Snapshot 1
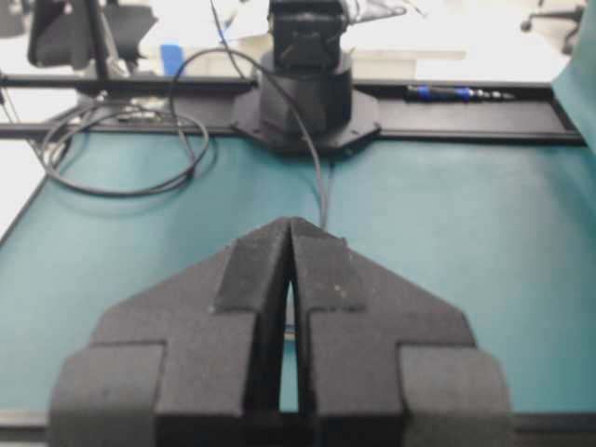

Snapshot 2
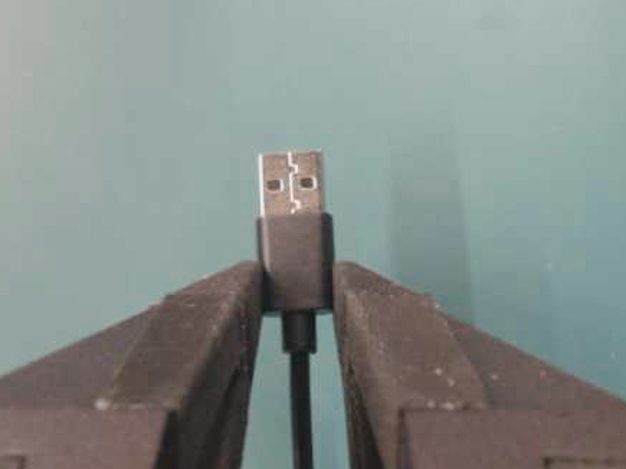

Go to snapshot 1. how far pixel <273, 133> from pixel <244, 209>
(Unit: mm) 168 mm.
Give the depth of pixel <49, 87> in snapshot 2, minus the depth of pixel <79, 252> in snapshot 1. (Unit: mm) -439 mm.
